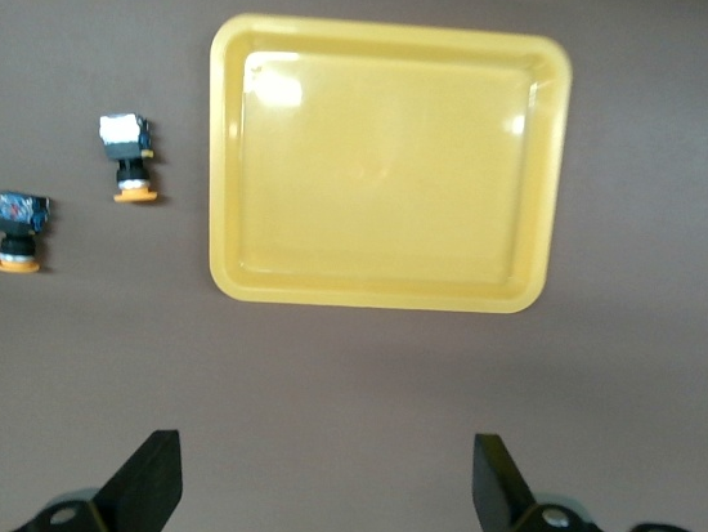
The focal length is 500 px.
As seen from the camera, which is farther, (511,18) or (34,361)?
(34,361)

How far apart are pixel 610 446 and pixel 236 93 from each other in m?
0.56

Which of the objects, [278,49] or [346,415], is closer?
[278,49]

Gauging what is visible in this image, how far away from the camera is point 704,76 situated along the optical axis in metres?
0.48

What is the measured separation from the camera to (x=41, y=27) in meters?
0.47

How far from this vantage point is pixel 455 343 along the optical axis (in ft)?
1.75

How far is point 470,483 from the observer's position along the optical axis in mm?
566

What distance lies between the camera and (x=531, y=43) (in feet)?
1.50

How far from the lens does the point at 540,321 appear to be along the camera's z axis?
1.741 feet

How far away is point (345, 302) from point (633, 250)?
30.9 cm

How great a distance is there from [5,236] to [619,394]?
659 mm

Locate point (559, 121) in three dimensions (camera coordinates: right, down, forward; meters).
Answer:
(0.198, -0.139, 0.472)

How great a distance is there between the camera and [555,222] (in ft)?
1.68

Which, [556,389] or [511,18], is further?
[556,389]

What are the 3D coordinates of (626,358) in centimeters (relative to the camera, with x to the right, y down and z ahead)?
(30.0, 10.2, 54.0)

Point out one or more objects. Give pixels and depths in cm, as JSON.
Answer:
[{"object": "yellow tray", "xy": [388, 159], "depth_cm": 49.6}]

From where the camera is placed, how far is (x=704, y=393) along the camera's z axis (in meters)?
0.55

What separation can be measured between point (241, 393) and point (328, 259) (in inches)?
6.93
